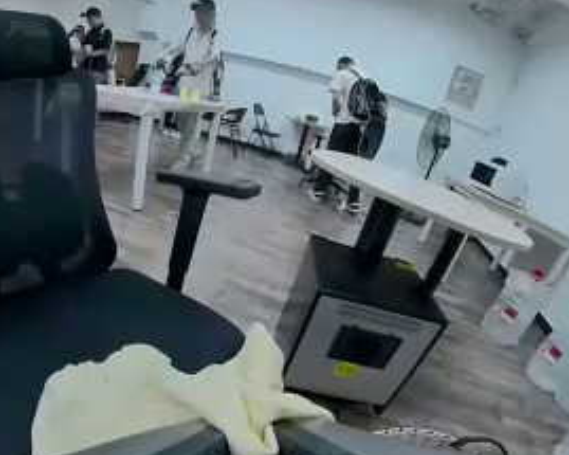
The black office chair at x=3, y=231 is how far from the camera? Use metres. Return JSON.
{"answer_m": 0.583}
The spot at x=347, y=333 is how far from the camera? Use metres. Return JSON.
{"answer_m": 1.005}
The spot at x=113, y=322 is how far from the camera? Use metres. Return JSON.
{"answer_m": 0.593}
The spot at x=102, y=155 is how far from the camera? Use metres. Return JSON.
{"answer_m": 3.342}
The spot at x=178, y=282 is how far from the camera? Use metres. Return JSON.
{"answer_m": 0.813}
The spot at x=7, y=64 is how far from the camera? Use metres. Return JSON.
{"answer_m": 0.575}
